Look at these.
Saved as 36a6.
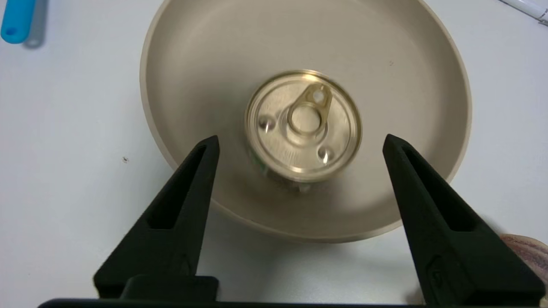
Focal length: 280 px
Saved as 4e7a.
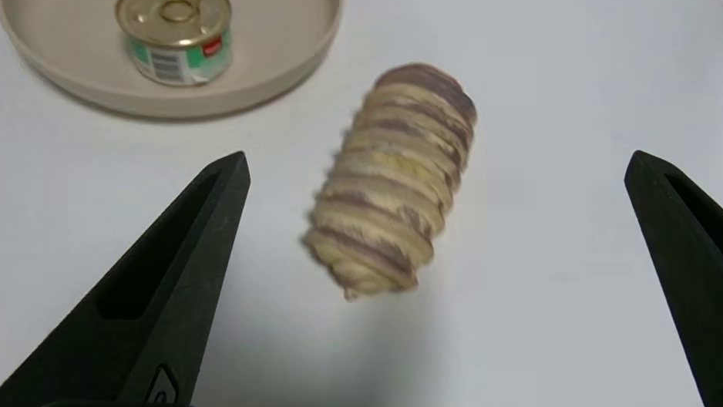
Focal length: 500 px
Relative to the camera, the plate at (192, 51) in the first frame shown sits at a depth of 201mm.
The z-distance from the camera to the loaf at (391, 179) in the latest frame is 247mm.
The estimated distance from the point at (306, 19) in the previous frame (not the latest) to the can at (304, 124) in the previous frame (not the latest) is 117mm.
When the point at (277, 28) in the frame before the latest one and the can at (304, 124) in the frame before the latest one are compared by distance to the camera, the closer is the can at (304, 124) in the frame before the latest one.
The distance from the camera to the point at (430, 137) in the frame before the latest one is 201mm.
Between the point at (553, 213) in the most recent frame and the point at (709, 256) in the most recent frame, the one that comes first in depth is the point at (709, 256) in the most recent frame.
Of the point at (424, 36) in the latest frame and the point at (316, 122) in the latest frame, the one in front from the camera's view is the point at (316, 122) in the latest frame.
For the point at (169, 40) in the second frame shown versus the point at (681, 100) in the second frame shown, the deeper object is the point at (681, 100) in the second frame shown.
